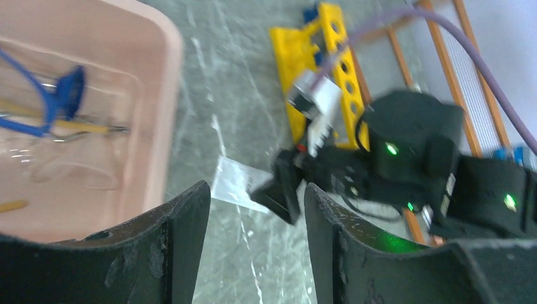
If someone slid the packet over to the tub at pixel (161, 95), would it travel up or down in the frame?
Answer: up
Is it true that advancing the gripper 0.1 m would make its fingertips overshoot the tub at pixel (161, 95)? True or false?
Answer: true
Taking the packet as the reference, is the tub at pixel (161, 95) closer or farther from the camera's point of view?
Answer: closer
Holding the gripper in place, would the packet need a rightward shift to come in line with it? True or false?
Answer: true
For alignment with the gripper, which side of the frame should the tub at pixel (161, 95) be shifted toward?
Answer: right
